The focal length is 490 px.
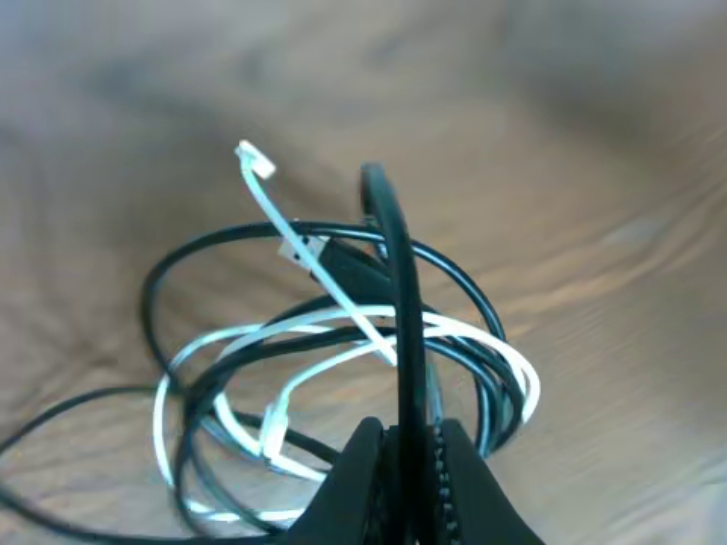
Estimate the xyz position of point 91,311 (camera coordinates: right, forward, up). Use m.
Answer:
(-0.156, 0.300, -0.022)

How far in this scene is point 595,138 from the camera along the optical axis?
1.452ft

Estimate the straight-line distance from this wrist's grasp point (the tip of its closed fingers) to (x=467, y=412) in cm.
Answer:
25.2

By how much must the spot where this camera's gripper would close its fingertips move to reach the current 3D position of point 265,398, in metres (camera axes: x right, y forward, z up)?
(-0.068, 0.214, -0.044)

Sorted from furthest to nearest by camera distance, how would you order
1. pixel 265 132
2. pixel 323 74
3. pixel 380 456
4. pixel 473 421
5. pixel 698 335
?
pixel 698 335
pixel 323 74
pixel 265 132
pixel 473 421
pixel 380 456

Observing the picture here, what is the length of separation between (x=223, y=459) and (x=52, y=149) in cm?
21.6

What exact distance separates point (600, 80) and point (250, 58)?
0.334 meters

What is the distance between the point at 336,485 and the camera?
68 millimetres

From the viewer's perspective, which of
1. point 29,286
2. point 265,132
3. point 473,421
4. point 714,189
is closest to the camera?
point 29,286

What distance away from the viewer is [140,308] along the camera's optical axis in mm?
306

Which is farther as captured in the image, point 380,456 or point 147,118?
point 147,118

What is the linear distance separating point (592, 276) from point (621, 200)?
0.088 meters

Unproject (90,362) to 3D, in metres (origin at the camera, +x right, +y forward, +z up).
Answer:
(-0.153, 0.292, -0.051)

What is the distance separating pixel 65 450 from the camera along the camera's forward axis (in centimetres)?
27.7

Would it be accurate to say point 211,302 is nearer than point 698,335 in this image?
Yes

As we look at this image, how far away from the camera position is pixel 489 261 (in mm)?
376

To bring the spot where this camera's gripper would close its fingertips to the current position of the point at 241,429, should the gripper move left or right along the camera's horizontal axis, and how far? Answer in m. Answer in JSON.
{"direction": "left", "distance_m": 0.078}

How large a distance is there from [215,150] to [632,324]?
0.354 meters

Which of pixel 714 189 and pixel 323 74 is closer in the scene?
pixel 323 74

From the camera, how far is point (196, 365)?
0.305 metres

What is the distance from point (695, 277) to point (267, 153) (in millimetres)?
394

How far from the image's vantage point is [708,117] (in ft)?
1.629

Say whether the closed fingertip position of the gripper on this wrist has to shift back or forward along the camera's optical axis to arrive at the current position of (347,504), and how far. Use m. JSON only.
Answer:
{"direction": "back", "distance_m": 0.032}

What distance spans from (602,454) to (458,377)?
0.434 feet

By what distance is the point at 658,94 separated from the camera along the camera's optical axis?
0.484m

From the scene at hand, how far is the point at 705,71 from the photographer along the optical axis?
517mm

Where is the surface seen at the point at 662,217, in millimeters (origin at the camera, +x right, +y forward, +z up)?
(283, 438, 52)
